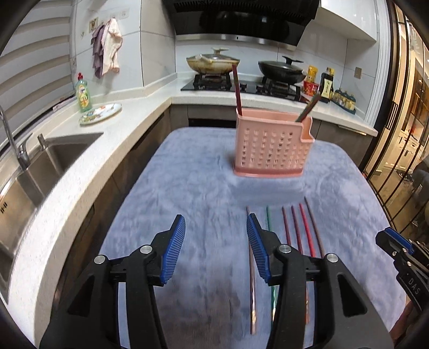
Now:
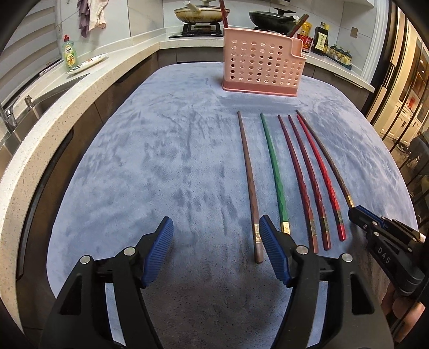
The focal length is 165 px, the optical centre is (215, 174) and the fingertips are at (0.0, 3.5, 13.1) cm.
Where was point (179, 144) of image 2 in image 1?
[196, 243]
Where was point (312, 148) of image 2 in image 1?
[308, 241]
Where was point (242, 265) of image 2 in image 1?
[241, 336]
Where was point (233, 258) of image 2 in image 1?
[235, 332]
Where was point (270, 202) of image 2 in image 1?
[265, 294]
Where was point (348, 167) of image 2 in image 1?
[339, 251]
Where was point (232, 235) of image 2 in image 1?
[236, 318]
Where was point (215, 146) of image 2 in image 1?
[226, 247]
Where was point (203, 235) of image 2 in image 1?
[215, 318]
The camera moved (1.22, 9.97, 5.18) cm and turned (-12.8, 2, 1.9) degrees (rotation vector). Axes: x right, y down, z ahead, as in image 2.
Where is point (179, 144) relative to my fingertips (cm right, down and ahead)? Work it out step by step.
Same point in image 1: (196, 243)
Lens distortion: too large to triangulate
Depth ~ 22.8 cm
Right of the camera = (x - centre x) * depth / focal length = (179 - 215) * 22.8 / 165 = -5.0 cm
Down from the camera = (y - centre y) * depth / focal length = (144 - 174) * 22.8 / 165 = -4.1 cm
From the fingertips = (right, down, depth) - fingertips = (-5.0, -4.1, 22.8) - (0.0, 3.5, 13.1) = (-5.0, -7.6, 9.7) cm
Is that point where the fingertips would close? no
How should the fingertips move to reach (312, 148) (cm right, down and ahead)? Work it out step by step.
Same point in image 1: (308, 241)
Lens distortion: too large to triangulate
Depth ~ 22.8 cm
Right of the camera ~ 15.6 cm
Down from the camera ~ -4.0 cm
From the fingertips = (right, down, depth) - fingertips = (15.6, -4.0, 22.8) - (0.0, 3.5, 13.1) = (15.6, -7.5, 9.7) cm
Is that point where the fingertips would close? no
